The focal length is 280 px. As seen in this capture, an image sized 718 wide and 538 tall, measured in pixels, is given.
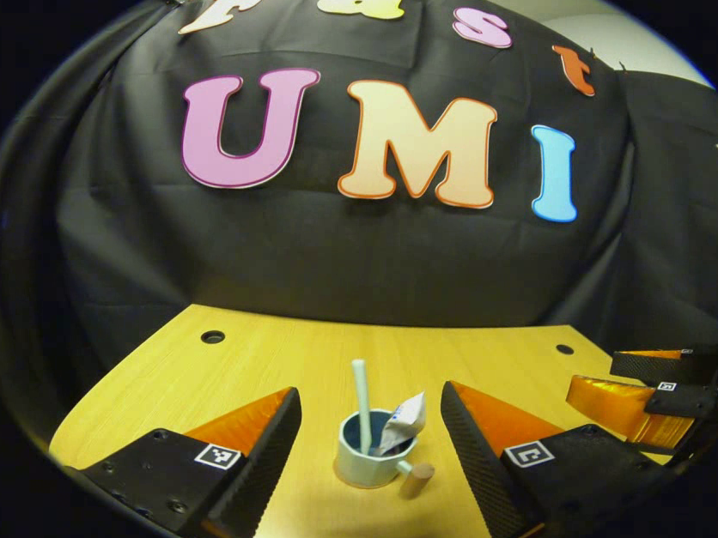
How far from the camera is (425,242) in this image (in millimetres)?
585

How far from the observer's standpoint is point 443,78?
0.46 m

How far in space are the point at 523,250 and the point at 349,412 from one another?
0.57 m

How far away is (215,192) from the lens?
505mm

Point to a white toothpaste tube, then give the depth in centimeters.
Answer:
[404, 421], 18.4 centimeters

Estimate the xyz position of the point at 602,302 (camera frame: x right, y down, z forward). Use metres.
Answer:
(0.805, 0.124, 0.639)

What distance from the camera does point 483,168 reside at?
1.743 feet

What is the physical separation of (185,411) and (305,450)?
7.39 inches

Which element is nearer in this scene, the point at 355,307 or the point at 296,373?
the point at 296,373

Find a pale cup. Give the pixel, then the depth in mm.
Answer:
[364,464], 191 mm

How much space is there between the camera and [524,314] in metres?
0.68

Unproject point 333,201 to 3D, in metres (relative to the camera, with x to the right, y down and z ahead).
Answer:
(-0.052, -0.156, 0.541)

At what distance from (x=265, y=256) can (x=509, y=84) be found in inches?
30.64

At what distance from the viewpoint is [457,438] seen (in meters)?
0.10

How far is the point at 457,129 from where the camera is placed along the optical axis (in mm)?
499

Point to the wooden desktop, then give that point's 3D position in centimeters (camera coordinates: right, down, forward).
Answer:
[270,370], at (-15.7, 19.9, 43.3)

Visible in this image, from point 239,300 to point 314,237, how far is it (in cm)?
25.7

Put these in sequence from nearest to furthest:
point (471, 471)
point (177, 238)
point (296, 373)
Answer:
point (471, 471) → point (296, 373) → point (177, 238)

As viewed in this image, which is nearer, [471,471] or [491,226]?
[471,471]

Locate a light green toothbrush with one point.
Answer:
(362, 400)

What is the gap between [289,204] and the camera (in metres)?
0.54
